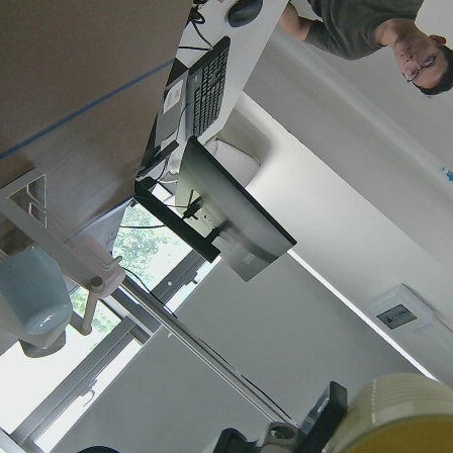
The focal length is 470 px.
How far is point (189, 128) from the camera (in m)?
1.380
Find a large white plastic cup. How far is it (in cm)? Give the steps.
Position in the image: (28, 278)
Edges: (14, 255), (59, 325)
Size in the image = √((59 - 14)² + (325 - 255)²) = 83 px
Real size ≈ 10.0 cm
Distance = focal length · real size / size in the image = 470 · 10.0 / 83 = 56.6 cm
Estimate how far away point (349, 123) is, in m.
2.484
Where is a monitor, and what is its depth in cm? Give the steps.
Position in the image: (221, 210)
Edges: (180, 169), (271, 262)
Size in the image = √((271 - 180)² + (262 - 169)²) = 130 px
Real size ≈ 31.2 cm
Distance = focal length · real size / size in the image = 470 · 31.2 / 130 = 112.8 cm
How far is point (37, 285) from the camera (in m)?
0.554
